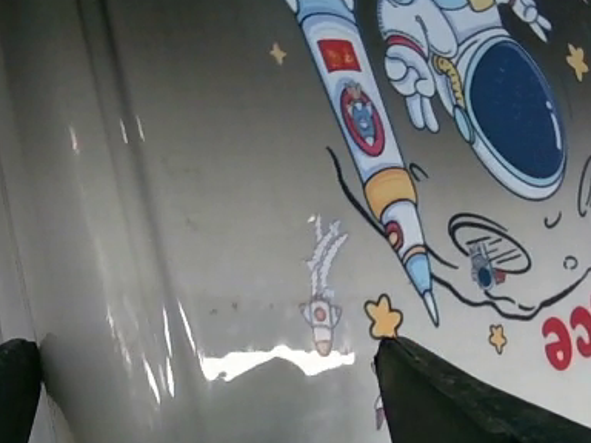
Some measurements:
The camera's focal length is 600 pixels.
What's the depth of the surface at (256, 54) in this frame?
17.6 cm
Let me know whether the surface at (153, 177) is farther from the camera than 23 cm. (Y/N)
N
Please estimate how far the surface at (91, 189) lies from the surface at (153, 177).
1.6 cm
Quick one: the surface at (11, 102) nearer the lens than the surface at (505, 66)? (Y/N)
Y
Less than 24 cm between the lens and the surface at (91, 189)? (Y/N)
Y
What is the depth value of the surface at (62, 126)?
13.8 cm
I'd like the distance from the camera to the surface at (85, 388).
13.0 cm
